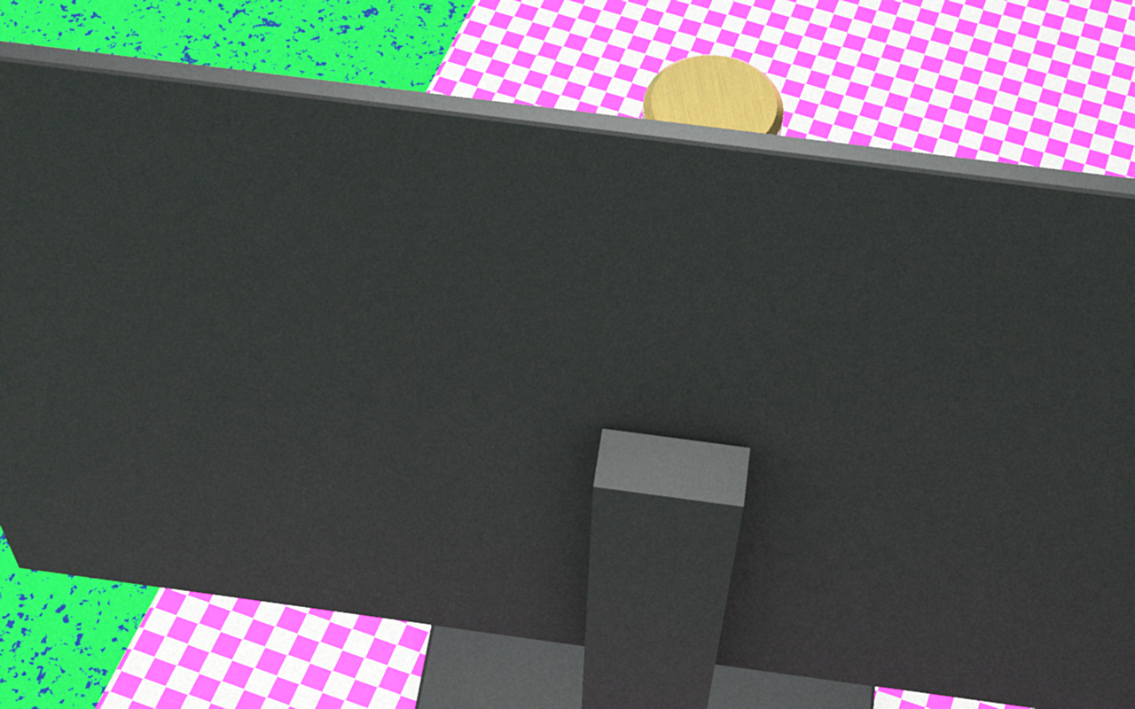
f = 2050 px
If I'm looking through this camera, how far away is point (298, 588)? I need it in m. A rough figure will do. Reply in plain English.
Estimated at 0.91 meters.
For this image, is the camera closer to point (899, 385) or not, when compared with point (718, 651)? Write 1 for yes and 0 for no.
1
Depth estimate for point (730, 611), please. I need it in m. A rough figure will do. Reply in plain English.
About 0.87 meters.
